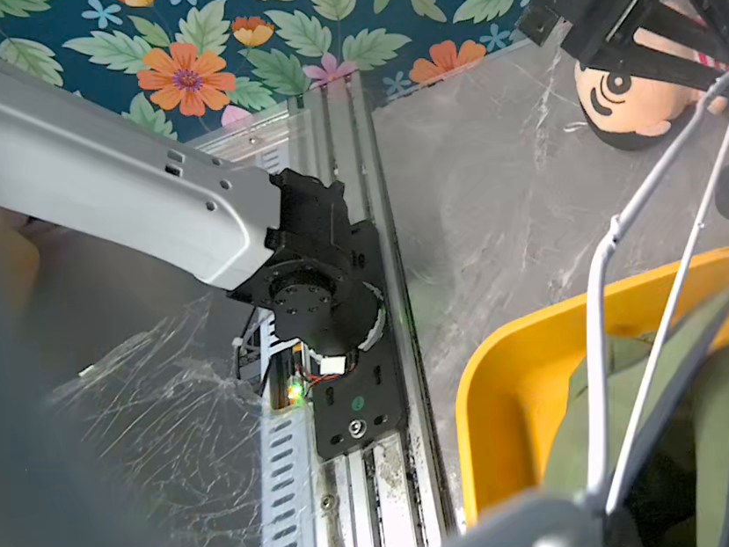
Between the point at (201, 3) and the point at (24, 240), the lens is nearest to the point at (201, 3).
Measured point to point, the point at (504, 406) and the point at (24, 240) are 0.572 metres apart.
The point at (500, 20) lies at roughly 0.701 metres from the camera.
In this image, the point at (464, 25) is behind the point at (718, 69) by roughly 0.477 metres.
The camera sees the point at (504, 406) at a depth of 0.429 metres.
